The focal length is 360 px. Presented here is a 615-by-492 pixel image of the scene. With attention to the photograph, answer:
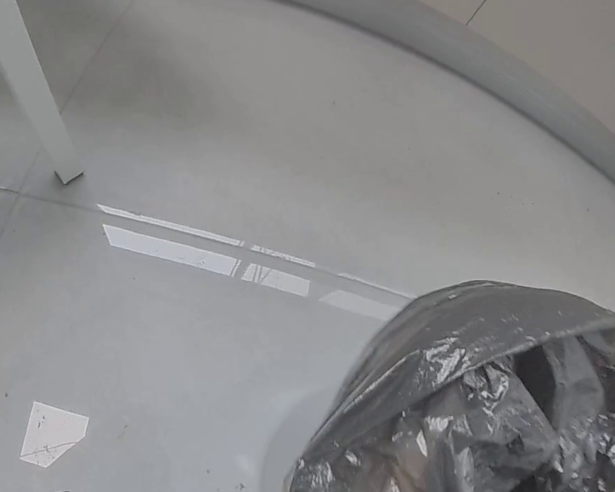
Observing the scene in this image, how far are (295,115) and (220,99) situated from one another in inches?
3.78

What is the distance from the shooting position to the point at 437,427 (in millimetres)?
92

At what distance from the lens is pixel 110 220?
0.339 meters

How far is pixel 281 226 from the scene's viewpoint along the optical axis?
0.400 meters

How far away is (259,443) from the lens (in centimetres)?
30.3

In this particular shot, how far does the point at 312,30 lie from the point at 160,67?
0.843 feet

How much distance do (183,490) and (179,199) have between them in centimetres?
29.2

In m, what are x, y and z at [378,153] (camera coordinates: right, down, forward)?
(0.095, -0.123, 0.493)

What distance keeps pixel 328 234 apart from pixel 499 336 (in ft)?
1.037

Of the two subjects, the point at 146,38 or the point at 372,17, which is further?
the point at 372,17

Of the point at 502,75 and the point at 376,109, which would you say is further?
the point at 502,75

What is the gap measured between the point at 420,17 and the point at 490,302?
0.593m

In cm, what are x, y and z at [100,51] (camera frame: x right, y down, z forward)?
(-26.2, -27.7, 42.5)

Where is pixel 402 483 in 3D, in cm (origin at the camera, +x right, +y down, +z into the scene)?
(2.9, 6.3, 8.7)

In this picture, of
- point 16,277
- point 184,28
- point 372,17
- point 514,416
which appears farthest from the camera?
point 372,17

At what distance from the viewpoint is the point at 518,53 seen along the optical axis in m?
0.529

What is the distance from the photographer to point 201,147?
409mm

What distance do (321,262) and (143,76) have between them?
1.067 ft

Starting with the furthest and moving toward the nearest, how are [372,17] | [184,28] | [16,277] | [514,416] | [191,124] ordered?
1. [372,17]
2. [184,28]
3. [191,124]
4. [16,277]
5. [514,416]

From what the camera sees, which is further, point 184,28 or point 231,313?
point 184,28

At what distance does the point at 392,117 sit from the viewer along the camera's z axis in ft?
1.750

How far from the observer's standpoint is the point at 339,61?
549 millimetres

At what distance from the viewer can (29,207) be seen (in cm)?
31.5
